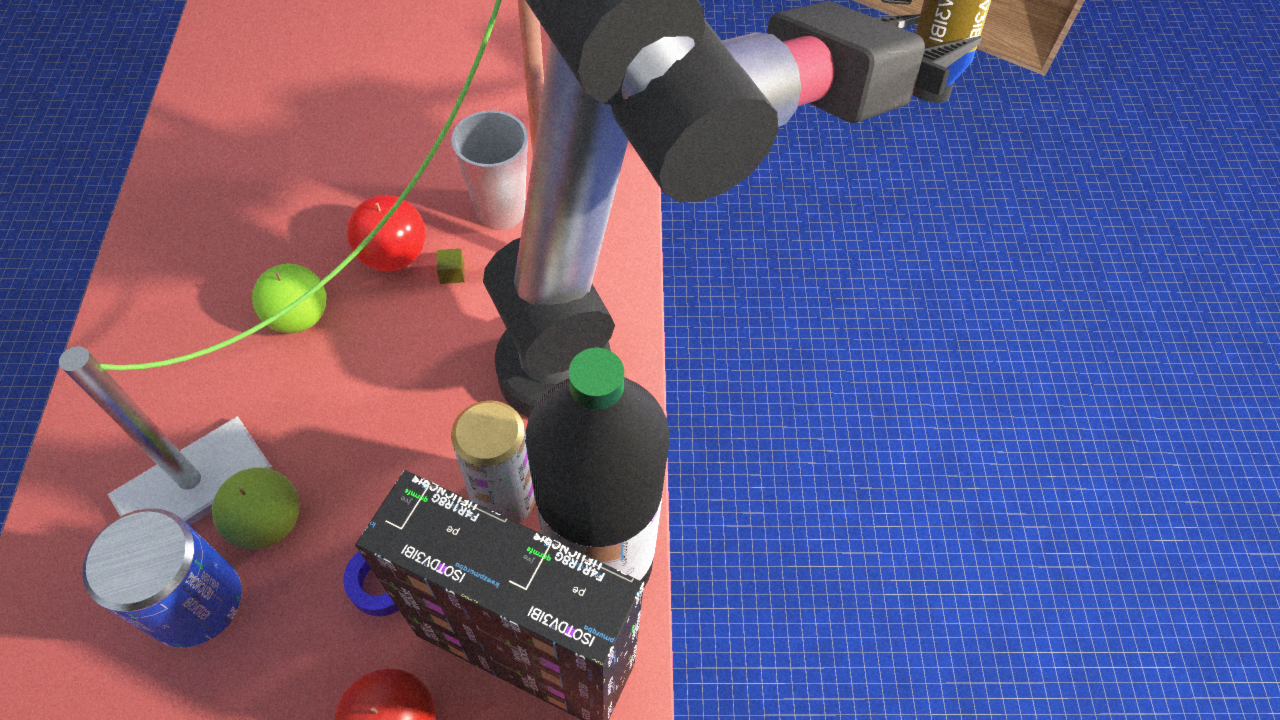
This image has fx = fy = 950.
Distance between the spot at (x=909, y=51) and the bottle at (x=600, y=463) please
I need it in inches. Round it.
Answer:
13 inches.
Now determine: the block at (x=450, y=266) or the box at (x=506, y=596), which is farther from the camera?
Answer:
The block.
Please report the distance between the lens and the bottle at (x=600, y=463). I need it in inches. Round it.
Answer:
21 inches.
